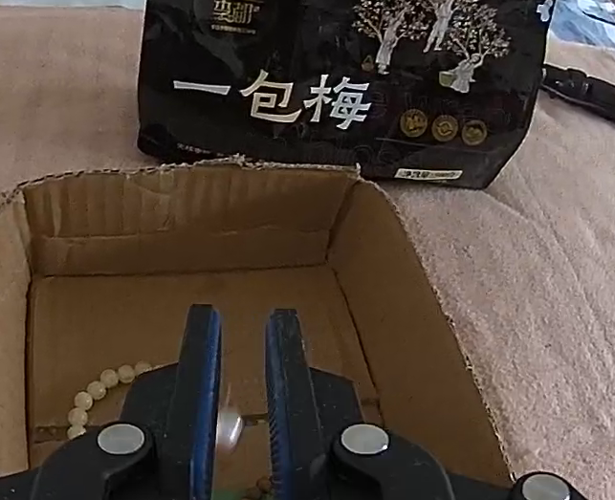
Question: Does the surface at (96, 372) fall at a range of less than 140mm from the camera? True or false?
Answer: False

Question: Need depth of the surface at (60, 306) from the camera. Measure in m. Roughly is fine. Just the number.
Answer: 0.25

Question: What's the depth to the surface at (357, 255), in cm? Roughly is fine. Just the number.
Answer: 28

